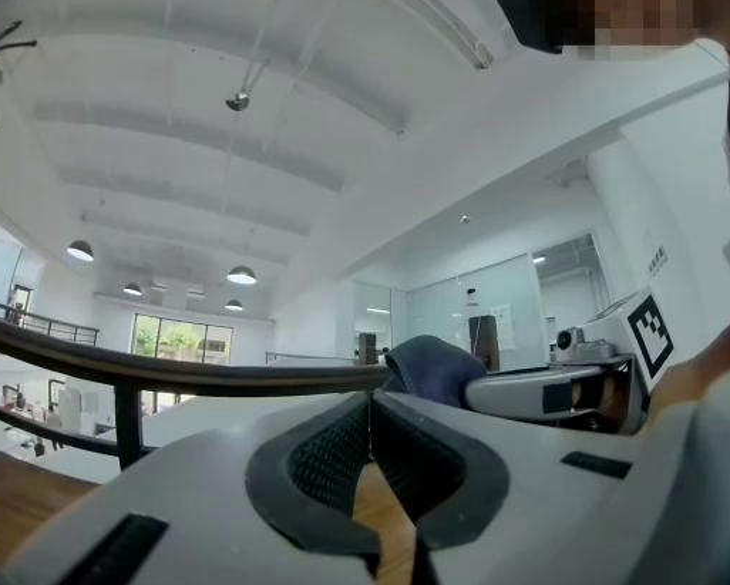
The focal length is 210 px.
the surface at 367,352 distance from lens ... 111 in
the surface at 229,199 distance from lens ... 160 in
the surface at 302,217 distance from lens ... 193 in
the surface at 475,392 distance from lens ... 5 in
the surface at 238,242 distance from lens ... 209 in
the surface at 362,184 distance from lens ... 142 in
